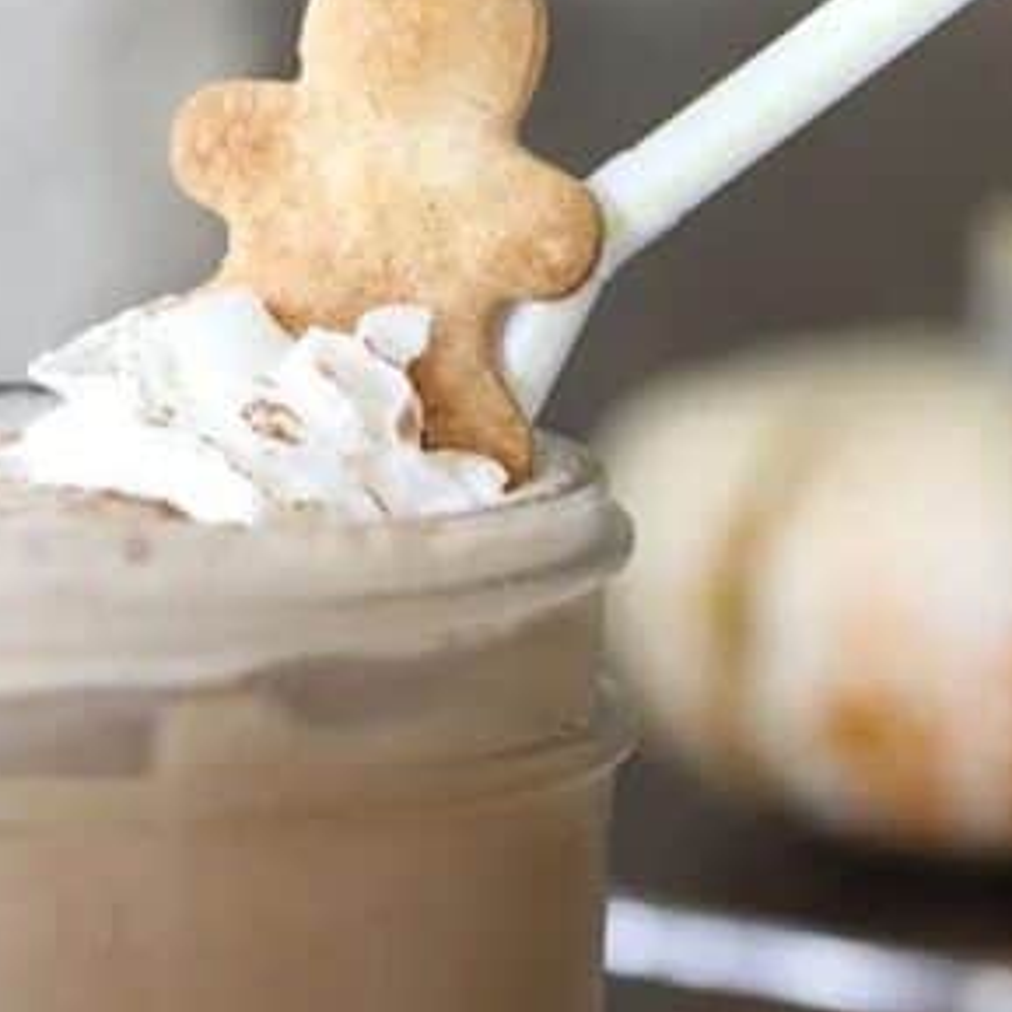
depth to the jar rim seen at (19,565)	25.6 inches
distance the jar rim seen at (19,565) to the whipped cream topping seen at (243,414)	1.1 inches
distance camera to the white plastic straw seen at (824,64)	26.8 inches
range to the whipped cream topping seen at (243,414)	26.4 inches
